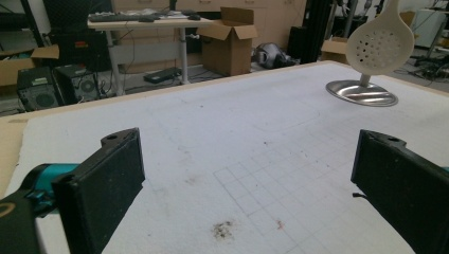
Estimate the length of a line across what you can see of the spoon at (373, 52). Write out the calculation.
True size: about 10.5 cm
Edges: (349, 40), (401, 65)
Size in the image = sqrt((401 - 349)^2 + (65 - 40)^2) = 58 px
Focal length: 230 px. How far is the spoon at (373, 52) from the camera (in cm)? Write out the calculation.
Depth = focal length * true size / size in the image = 230 * 10.5 / 58 = 41.6 cm
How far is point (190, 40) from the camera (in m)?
2.63
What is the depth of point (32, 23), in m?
2.18
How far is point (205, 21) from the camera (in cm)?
162.1
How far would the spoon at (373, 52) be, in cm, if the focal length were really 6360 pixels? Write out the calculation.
Depth = focal length * true size / size in the image = 6360 * 10.5 / 58 = 1151.4 cm
